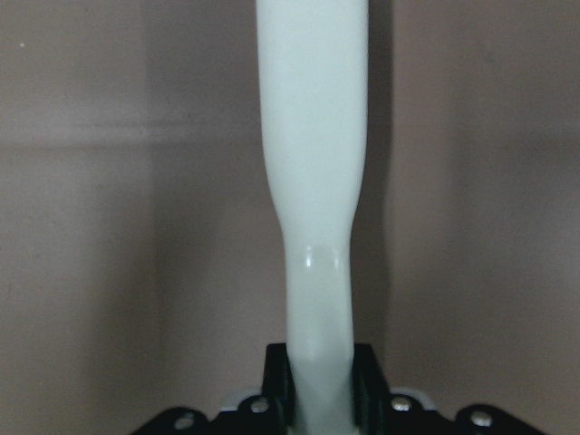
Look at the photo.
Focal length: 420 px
Q1. Tell me the distance from the viewpoint to point (287, 84). In inches, please.
A1. Approximately 5.8in

Q2. depth from camera for point (5, 241)
In inches, please.
A2. Approximately 8.4in

Q3. What's the camera depth reading for point (509, 307) (inches)?
A3. Approximately 8.6in

Q4. How far into the scene is point (80, 219), counting from the camera (inches)?
A4. Approximately 8.3in

Q5. does point (83, 301) sit further than 3in away from the lens
Yes or no?
A5. Yes

Q6. Please estimate how far point (123, 227) lies from point (80, 219). In inches, please.
A6. Approximately 0.9in

Q7. how far apart point (5, 241) and point (83, 301)
In inches, please.
A7. Approximately 1.9in

